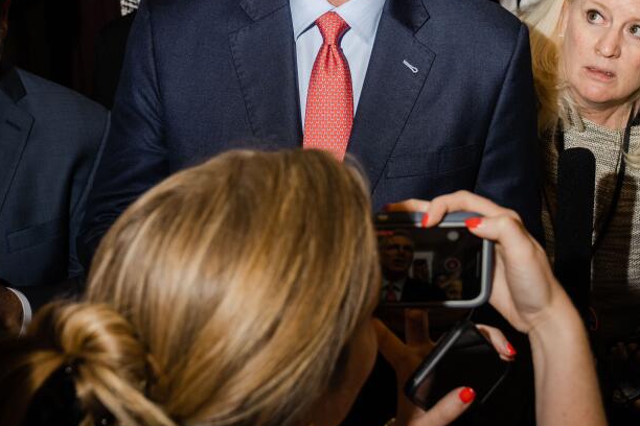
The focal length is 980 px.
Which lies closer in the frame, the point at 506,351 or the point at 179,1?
the point at 506,351

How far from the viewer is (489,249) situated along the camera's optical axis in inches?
56.3

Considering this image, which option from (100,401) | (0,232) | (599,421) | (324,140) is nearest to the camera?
(100,401)

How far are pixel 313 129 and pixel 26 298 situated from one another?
766 mm

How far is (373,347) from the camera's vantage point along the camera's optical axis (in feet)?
4.23

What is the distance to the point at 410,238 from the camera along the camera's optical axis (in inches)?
55.2

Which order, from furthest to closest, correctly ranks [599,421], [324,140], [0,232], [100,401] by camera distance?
[0,232]
[324,140]
[599,421]
[100,401]

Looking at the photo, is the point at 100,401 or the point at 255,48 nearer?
the point at 100,401

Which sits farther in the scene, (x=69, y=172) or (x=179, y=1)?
(x=69, y=172)

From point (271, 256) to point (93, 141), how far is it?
139cm

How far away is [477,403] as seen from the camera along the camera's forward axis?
1.52 meters

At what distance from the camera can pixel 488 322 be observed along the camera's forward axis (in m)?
1.89

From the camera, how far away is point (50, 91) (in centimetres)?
238

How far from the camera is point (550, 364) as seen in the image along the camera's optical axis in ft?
4.51

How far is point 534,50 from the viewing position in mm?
2482

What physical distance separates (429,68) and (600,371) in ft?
2.32

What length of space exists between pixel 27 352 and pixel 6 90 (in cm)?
137

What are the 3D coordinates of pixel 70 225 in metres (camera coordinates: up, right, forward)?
(-0.03, -0.60, 2.37)

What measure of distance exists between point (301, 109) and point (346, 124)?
0.10 m

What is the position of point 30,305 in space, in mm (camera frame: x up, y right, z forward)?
(-199, -627, 2166)

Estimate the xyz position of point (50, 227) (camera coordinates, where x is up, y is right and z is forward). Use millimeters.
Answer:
(-31, -626, 2306)

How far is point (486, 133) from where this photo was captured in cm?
191

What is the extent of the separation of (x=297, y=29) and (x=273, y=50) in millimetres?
70
